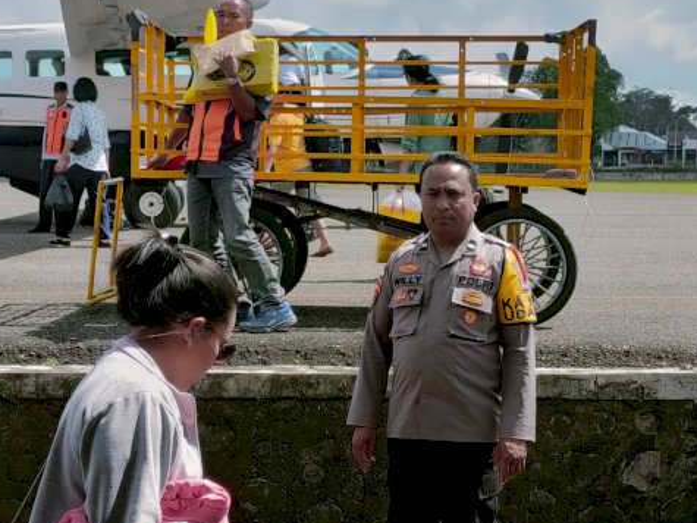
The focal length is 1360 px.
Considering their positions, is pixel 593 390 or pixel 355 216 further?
pixel 355 216

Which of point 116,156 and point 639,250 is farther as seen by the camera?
point 116,156

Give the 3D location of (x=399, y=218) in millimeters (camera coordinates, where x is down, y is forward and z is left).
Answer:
(-315, 9927, -373)

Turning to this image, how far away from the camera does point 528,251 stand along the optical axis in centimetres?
917

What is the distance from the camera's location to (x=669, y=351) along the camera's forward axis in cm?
805

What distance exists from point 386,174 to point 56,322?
2.38 m

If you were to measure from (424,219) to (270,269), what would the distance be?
3.25m

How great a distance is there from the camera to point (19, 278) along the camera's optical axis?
1185 cm

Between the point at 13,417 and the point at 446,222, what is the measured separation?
2.93m

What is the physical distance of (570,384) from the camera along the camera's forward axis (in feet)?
22.7

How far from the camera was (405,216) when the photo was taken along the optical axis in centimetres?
1008

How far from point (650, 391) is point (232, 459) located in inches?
85.5

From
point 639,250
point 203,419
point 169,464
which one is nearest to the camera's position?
point 169,464

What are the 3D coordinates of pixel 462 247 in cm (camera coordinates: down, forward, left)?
(-5, 503, -42)

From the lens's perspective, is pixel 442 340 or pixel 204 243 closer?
pixel 442 340

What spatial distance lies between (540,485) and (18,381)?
2.74 metres

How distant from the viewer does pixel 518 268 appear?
16.5ft

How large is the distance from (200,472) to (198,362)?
0.79 ft

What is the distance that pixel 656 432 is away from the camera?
7.07m

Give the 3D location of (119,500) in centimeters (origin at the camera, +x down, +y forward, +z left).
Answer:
(46, 258, 44)

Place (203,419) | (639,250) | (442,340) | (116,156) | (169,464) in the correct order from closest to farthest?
(169,464), (442,340), (203,419), (639,250), (116,156)

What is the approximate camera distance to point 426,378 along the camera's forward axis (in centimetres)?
499

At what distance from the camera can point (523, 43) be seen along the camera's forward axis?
948 cm
